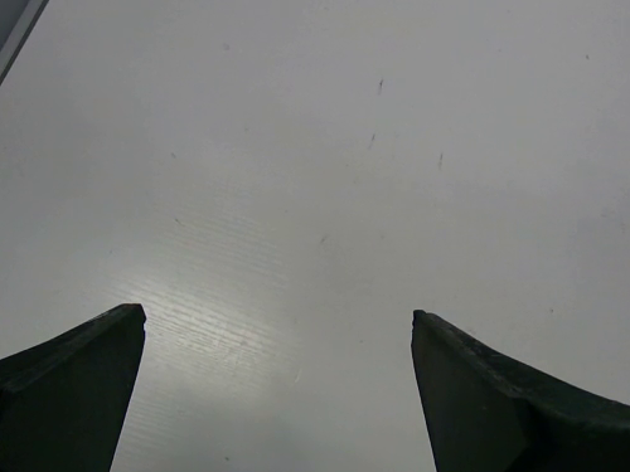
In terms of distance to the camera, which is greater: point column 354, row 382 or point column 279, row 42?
point column 279, row 42
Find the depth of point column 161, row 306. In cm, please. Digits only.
36.5
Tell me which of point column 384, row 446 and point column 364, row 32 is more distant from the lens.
point column 364, row 32
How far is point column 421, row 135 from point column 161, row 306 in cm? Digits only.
26.6
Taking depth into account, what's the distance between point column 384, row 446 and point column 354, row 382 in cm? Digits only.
5.2
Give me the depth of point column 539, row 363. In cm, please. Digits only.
40.6
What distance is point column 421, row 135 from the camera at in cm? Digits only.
44.8
